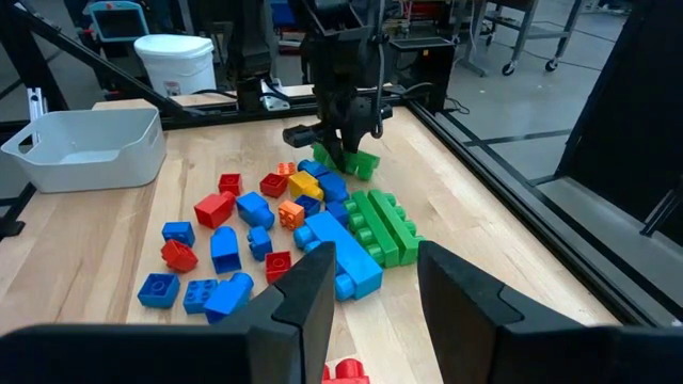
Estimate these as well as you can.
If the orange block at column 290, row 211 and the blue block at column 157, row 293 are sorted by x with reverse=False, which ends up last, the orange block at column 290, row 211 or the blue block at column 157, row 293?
the orange block
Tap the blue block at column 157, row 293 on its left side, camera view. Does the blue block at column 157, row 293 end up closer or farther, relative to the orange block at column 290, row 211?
closer
